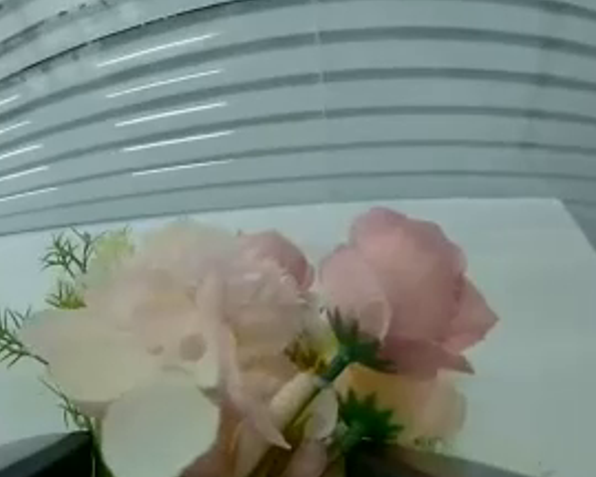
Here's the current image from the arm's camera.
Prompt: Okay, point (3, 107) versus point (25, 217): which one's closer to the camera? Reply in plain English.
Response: Comparing point (3, 107) with point (25, 217), the nearer to the camera is point (3, 107).

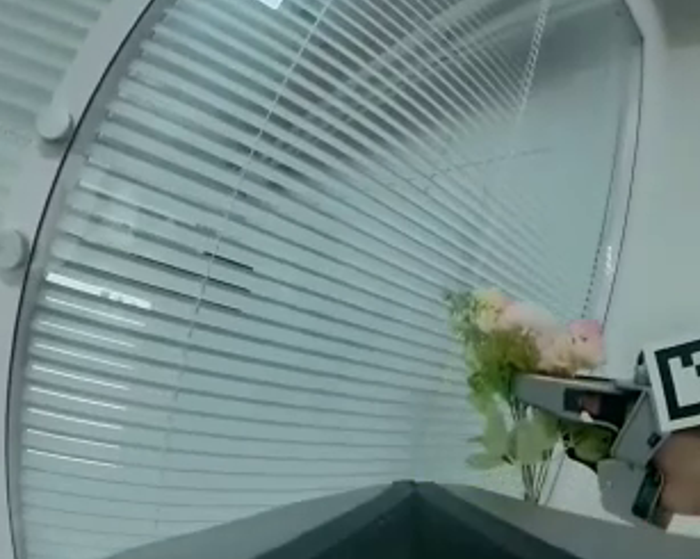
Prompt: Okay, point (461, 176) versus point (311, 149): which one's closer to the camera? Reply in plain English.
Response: Comparing point (461, 176) with point (311, 149), the nearer to the camera is point (311, 149).

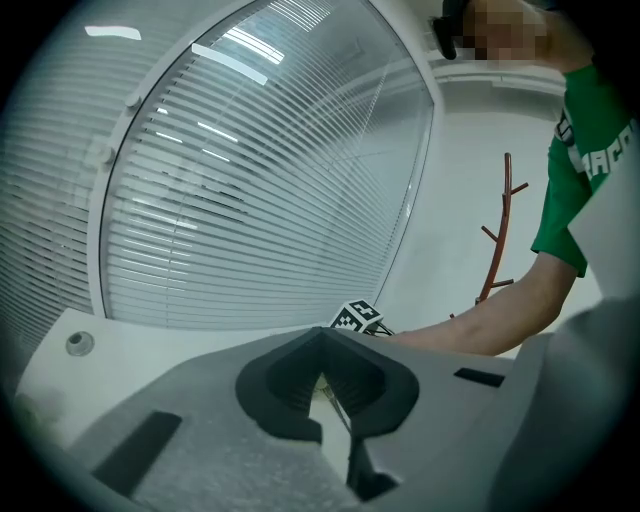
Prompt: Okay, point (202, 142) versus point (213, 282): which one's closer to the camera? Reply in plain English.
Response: Comparing point (202, 142) with point (213, 282), the nearer to the camera is point (202, 142).

